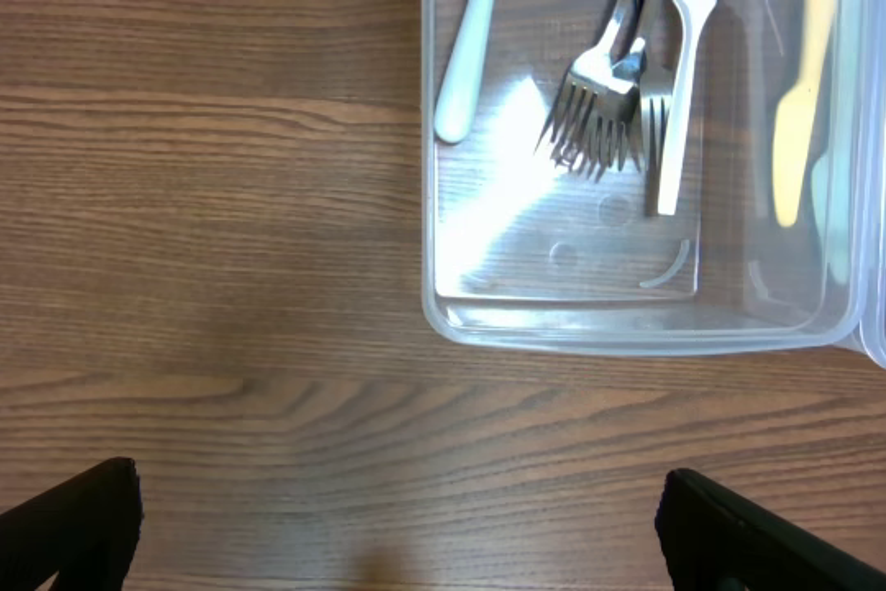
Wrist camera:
the yellow knife offset from gripper (L/R) (millimetres; positive means left): -229
gripper advance to level with the yellow knife (millimetres): 251
up/down move to align with the yellow knife (tool frame) (millimetres; count up as positive): 33
